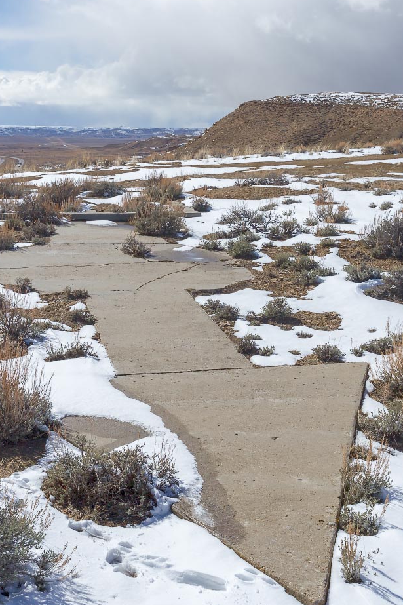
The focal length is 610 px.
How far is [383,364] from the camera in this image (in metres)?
5.06

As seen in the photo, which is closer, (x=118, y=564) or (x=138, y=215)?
(x=118, y=564)

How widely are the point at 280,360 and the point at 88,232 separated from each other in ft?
20.1

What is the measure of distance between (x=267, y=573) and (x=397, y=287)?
16.5ft

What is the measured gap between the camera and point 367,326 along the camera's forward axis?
252 inches

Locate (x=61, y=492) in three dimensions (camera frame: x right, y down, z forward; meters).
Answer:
(-0.78, 1.06, 3.40)

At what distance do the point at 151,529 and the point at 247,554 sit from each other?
0.55m

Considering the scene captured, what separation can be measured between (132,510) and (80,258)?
6.05 metres

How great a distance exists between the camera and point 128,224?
11.8 meters

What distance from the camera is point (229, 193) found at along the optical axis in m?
14.0

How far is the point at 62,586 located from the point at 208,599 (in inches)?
25.5

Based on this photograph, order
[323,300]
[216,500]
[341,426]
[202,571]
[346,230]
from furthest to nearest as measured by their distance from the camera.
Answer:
[346,230] > [323,300] > [341,426] > [216,500] > [202,571]

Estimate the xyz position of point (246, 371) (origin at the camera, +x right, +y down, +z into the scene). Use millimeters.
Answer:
(382, 589, 5220)

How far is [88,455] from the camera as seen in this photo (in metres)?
3.48

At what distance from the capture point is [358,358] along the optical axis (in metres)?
5.63

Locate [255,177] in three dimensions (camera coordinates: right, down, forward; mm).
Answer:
(1453, -3386, 16469)

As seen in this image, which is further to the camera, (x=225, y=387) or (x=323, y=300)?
(x=323, y=300)

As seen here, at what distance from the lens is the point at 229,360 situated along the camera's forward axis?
17.8 ft

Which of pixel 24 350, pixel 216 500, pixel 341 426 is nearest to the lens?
pixel 216 500

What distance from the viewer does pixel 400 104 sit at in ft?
151

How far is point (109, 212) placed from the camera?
1234 cm

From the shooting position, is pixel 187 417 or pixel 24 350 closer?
pixel 187 417

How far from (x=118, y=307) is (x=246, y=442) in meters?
3.08
